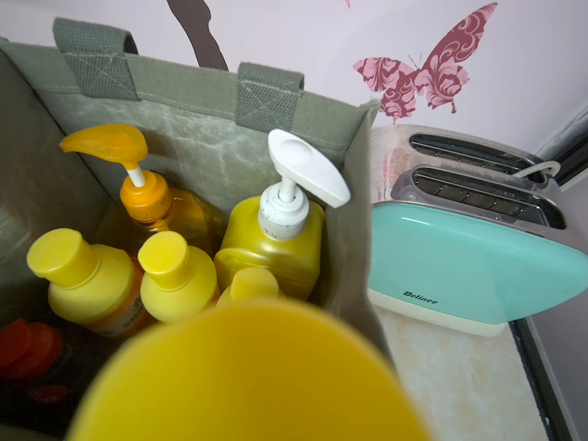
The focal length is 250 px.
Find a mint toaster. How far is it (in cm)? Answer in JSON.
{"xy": [480, 251], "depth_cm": 25.1}
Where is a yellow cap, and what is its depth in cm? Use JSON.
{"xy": [179, 283], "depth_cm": 16.7}
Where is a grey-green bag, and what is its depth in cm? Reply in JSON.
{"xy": [7, 189], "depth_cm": 15.8}
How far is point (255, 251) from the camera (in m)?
0.190
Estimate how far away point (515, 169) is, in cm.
30.7
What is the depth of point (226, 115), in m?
0.177
